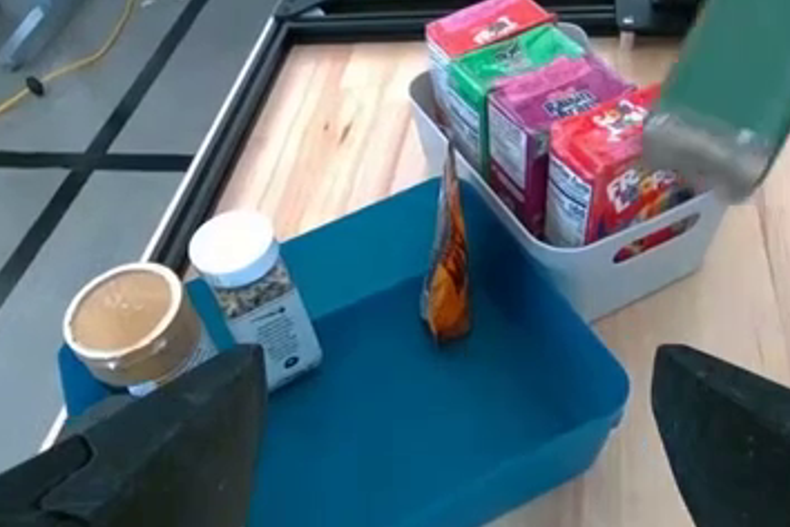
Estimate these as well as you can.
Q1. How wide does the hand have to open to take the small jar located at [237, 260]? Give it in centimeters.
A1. 3.8

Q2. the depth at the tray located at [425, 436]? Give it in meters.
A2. 0.404

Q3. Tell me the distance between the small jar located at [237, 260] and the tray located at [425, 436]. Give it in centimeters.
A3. 14.3

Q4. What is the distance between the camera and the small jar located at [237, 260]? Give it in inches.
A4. 14.3

